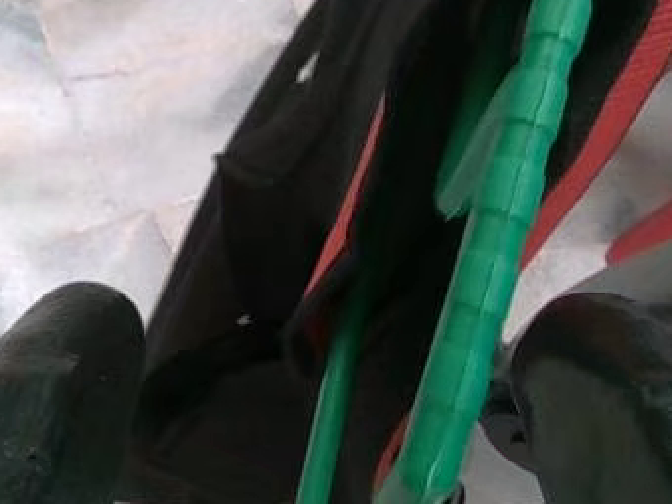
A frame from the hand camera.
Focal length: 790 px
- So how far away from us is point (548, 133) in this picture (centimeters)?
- 8.6 centimeters or so.
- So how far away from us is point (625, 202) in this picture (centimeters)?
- 103.8 centimeters or so.
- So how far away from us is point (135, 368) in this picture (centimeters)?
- 9.7 centimeters or so.
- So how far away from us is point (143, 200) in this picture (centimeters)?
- 85.0 centimeters or so.
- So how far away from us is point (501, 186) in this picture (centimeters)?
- 8.5 centimeters or so.
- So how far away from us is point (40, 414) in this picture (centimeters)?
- 6.6 centimeters or so.
